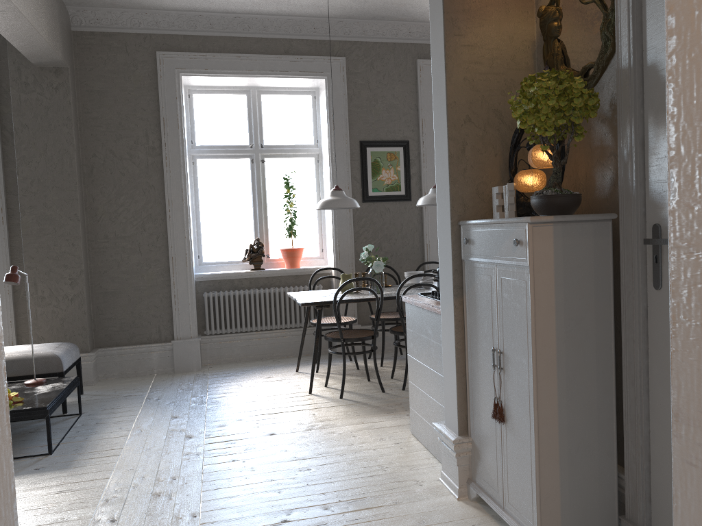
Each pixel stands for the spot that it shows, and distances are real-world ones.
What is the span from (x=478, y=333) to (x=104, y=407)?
130 inches

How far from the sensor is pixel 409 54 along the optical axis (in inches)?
243

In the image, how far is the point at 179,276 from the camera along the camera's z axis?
224 inches

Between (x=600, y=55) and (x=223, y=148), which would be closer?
(x=600, y=55)

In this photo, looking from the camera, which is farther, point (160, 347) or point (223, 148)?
point (223, 148)

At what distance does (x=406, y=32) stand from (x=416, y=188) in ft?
5.16

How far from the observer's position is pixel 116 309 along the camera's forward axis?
5580 millimetres

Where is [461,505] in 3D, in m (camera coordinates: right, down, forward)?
(0.38, 1.10, 2.76)

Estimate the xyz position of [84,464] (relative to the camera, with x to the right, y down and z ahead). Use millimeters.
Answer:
(-1675, 1152, 3476)

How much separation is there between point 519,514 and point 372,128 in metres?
4.46

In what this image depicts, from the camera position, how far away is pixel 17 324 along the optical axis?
538 cm

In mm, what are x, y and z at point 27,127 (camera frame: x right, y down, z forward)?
(-2970, -1148, 5150)

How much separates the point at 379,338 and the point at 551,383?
4.07 m

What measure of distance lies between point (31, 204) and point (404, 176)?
342 cm

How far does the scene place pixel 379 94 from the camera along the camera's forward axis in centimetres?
612

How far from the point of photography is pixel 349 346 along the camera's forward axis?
610 centimetres

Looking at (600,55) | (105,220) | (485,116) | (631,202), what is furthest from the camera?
(105,220)

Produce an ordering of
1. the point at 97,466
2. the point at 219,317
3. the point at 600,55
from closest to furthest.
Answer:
the point at 600,55, the point at 97,466, the point at 219,317

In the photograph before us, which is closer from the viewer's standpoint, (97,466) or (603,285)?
(603,285)

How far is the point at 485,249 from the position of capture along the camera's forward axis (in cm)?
253

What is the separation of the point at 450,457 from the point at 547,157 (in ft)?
4.78

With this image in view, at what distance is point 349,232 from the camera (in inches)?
239

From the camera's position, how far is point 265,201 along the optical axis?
20.6 ft
